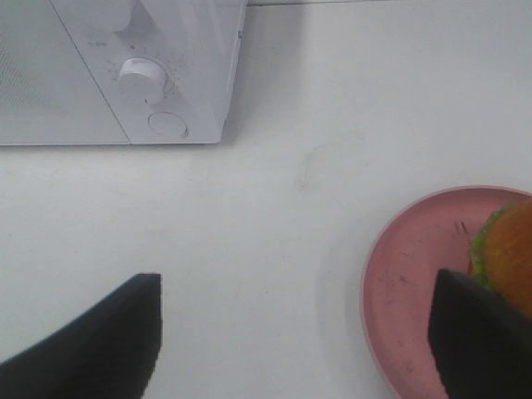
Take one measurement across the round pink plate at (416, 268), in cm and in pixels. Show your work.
True size ~ 17.5 cm
Opposite edges: (395, 392), (462, 187)
Size in the image = sqrt((462 - 395)**2 + (392 - 187)**2) = 216 px
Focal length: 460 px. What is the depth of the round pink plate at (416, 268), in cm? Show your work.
Depth = focal length * true size / size in the image = 460 * 17.5 / 216 = 37.3 cm
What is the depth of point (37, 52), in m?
0.374
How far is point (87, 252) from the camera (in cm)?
42.1
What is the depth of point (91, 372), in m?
0.081
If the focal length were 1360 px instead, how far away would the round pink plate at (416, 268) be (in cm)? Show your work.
Depth = focal length * true size / size in the image = 1360 * 17.5 / 216 = 110.2 cm
